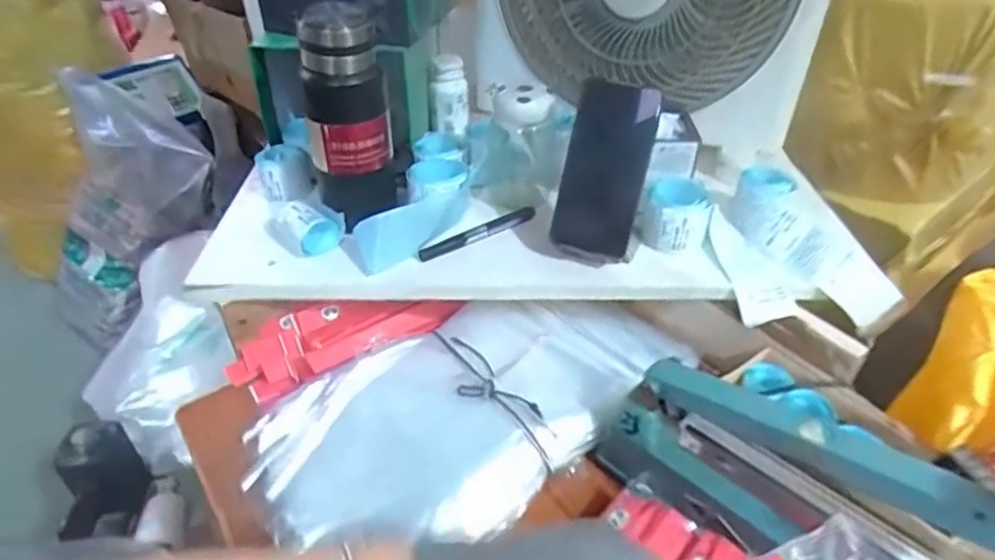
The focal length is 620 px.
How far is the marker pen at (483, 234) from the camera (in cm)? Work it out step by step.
Edges: (418, 257), (535, 211)
Actual span across the view ≈ 13.4 cm
Span in pixels = √((535 − 418)² + (257 − 211)²) = 126 px
Depth = focal length × actual span / span in pixels = 620 × 13.4 / 126 = 65.9 cm
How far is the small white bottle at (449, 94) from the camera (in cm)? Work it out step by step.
Edges: (448, 53), (451, 133)
Actual span across the view ≈ 10.2 cm
Span in pixels = √((451 − 448)² + (133 − 53)²) = 80 px
Depth = focal length × actual span / span in pixels = 620 × 10.2 / 80 = 79.0 cm
